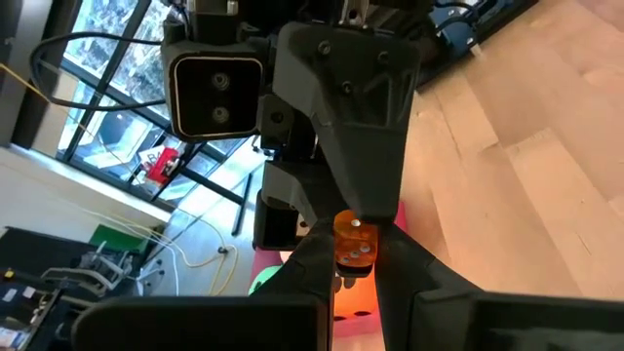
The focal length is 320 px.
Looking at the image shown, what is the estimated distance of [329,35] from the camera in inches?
5.02

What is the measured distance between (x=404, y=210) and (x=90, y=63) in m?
3.047

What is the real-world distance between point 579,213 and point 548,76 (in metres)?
0.166

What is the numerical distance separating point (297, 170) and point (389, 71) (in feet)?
0.238

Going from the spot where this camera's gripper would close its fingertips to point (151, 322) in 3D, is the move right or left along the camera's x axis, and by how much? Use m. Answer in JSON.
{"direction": "left", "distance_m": 0.029}

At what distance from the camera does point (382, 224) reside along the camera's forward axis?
10.3 centimetres

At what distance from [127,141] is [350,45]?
3.438 m

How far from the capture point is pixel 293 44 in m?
0.129

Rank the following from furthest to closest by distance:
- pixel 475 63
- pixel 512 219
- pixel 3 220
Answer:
pixel 3 220, pixel 475 63, pixel 512 219

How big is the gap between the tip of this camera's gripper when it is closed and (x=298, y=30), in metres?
0.084

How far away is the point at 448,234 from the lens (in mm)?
337

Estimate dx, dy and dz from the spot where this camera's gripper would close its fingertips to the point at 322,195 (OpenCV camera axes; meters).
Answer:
(-0.006, -0.010, 0.056)

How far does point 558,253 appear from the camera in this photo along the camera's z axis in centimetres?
25.8

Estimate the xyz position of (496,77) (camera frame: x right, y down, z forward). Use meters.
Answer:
(0.228, -0.127, 0.392)

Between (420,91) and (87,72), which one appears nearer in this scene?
(420,91)

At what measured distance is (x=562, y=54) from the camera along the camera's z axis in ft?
1.124

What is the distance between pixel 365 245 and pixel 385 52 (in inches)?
3.18

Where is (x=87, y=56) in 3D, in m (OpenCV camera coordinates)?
(-1.829, -0.984, 2.503)

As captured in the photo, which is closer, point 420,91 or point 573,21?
point 573,21

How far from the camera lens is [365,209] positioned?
0.342ft

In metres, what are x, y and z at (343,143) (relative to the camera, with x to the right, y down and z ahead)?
(0.011, -0.013, 0.119)

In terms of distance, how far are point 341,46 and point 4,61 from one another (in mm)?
3358

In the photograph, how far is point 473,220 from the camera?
32.4cm

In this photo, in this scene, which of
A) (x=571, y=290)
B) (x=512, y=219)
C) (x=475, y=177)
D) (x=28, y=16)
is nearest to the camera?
(x=571, y=290)

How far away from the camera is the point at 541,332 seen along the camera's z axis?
3.6cm

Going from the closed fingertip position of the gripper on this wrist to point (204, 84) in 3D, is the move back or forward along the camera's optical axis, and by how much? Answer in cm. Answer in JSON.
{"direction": "forward", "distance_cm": 5.0}

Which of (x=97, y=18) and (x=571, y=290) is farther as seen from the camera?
(x=97, y=18)
